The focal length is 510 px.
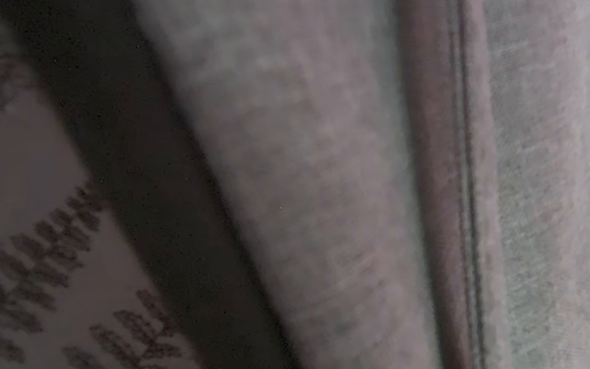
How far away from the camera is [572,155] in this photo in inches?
3.69

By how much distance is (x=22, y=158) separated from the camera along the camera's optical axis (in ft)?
0.291

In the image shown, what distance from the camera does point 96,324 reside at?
0.305 ft

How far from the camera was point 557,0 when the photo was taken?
0.284 feet

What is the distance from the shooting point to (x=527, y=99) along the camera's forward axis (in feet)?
0.268

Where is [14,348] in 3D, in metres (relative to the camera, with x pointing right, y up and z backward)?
(-0.039, -0.023, -0.087)

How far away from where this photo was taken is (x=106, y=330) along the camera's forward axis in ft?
0.307

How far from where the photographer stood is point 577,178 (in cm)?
9.6

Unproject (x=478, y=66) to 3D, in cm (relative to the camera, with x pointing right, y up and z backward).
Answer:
(2.5, 1.5, -6.8)

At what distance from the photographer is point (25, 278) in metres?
0.088

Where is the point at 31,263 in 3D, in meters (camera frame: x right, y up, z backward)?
(-0.037, -0.012, -0.089)

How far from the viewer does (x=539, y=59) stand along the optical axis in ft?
0.273
